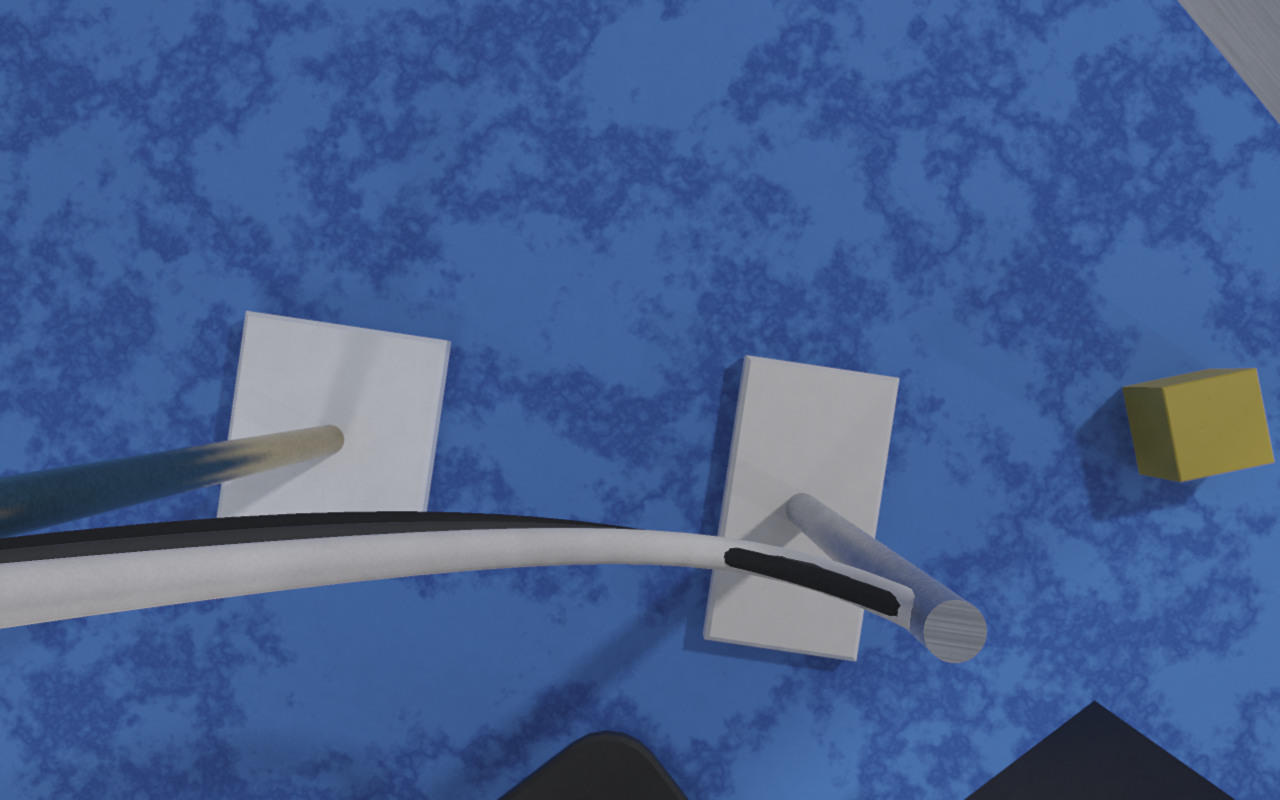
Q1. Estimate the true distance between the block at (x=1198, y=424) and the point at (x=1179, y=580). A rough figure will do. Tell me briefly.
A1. About 84 mm, straight-line.

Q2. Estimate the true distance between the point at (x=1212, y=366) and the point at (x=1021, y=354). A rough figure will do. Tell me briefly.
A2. About 86 mm, straight-line.

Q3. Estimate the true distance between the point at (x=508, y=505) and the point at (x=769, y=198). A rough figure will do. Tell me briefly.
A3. About 181 mm, straight-line.

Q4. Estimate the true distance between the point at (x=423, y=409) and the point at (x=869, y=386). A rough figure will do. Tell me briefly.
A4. About 195 mm, straight-line.

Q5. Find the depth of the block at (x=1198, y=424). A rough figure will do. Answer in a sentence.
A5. It's roughly 481 mm from the lens.

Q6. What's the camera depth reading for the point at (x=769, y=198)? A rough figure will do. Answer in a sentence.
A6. The depth is 519 mm.

